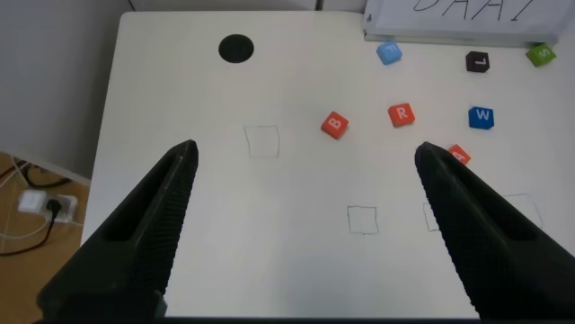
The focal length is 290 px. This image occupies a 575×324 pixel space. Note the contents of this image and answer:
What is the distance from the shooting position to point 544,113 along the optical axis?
46.4 cm

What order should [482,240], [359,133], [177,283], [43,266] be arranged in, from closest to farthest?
[482,240] < [177,283] < [359,133] < [43,266]

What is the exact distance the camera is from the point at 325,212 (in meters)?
0.400

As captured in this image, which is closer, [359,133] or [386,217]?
[386,217]

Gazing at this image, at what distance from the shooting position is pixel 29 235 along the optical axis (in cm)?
104.9

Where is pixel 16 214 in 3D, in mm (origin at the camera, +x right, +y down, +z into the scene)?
(-989, 200, 1071)

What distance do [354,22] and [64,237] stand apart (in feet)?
3.913

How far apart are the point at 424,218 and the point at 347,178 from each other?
119mm

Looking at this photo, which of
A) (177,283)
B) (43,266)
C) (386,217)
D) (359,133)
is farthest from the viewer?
(43,266)

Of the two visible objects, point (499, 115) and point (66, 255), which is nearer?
point (499, 115)

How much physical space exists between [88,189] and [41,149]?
33.25 inches

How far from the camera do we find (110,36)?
20.34 inches

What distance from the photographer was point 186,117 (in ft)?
1.436

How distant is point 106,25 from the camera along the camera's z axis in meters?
0.504

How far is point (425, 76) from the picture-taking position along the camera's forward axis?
1.555 feet

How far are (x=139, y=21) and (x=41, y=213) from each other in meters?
0.843

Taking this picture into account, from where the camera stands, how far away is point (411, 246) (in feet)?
1.276

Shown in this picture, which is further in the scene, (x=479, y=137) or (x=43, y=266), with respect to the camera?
(x=43, y=266)

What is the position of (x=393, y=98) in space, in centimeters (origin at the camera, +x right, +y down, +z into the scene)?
(17.6, -9.9, 45.9)

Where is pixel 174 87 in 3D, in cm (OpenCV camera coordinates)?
(-16.8, -11.4, 45.3)

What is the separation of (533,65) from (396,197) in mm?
354

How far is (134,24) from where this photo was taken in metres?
0.487

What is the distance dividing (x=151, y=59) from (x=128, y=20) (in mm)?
93
